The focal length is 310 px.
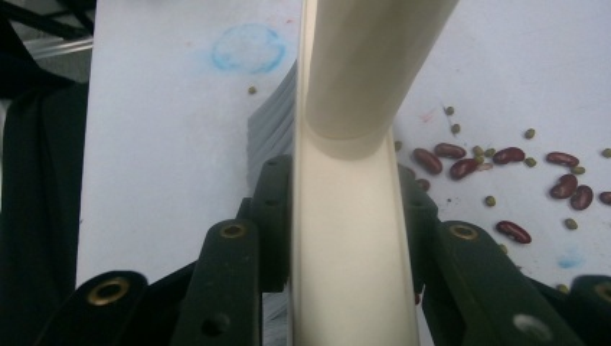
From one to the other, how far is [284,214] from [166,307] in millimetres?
34

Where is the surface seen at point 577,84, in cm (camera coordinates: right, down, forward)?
(15.9, -5.2, 18.1)

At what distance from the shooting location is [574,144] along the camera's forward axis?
6.49 inches

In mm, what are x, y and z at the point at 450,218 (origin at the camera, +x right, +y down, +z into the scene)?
(71, 22, 151)

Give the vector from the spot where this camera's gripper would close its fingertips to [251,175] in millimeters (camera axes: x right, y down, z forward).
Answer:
(-37, -8, 55)

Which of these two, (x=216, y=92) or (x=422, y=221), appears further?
(x=216, y=92)

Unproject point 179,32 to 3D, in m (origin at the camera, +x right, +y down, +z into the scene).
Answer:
(-0.087, -0.098, 0.216)

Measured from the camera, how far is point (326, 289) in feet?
0.23

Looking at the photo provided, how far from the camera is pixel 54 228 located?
0.642 feet

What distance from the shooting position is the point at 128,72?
204 millimetres

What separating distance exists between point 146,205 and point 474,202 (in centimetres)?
16.8

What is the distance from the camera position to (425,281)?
2.94 inches

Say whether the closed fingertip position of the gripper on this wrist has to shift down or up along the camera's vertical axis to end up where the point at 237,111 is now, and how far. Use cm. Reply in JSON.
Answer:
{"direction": "up", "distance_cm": 4.5}

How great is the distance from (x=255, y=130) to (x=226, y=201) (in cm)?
4.4

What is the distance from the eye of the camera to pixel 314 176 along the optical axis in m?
0.09

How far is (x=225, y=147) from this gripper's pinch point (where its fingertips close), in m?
0.09

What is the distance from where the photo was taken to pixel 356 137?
0.287 feet

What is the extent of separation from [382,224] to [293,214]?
0.074ft

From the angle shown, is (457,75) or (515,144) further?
(457,75)

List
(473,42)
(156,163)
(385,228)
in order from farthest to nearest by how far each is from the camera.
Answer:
(473,42) > (156,163) > (385,228)

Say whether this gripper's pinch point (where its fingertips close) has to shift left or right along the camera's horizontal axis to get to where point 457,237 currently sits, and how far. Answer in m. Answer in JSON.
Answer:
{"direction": "right", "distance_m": 0.025}

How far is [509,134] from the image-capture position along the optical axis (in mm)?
169

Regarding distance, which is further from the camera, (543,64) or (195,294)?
(543,64)

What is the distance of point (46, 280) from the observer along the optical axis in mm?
184

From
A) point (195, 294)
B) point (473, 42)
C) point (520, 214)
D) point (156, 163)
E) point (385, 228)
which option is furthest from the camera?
point (473, 42)

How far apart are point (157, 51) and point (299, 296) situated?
0.669 ft

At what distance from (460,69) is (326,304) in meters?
0.18
